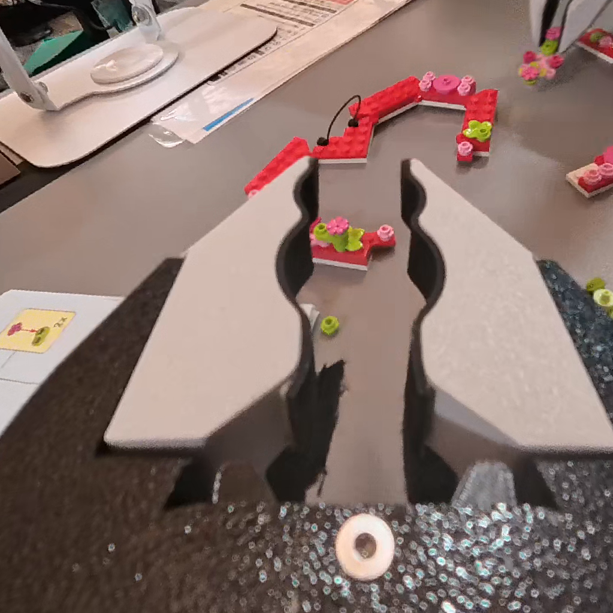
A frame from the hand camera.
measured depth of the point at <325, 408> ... 19 cm
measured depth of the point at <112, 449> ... 7 cm
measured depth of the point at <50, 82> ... 42 cm
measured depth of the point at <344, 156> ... 26 cm
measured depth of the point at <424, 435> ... 8 cm
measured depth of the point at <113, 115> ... 36 cm
